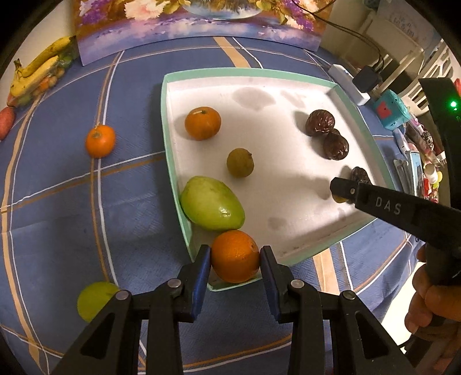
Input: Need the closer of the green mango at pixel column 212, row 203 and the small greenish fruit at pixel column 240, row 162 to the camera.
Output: the green mango
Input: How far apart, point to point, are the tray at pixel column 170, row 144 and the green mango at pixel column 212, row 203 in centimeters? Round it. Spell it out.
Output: seven centimetres
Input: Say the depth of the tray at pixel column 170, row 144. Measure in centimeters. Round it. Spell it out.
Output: fourteen centimetres
